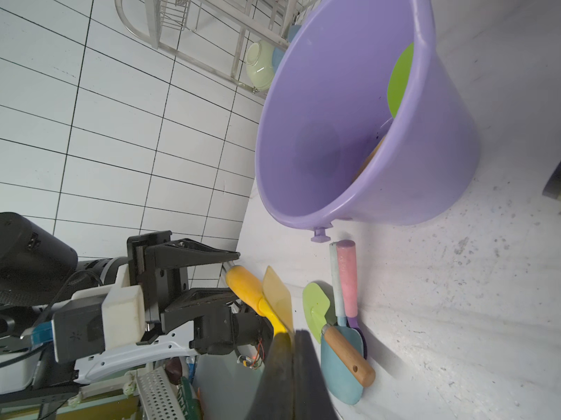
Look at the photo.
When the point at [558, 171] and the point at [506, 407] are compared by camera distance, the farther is the point at [506, 407].
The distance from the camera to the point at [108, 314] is 6.1 inches.
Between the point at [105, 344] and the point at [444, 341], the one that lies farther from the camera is the point at [444, 341].
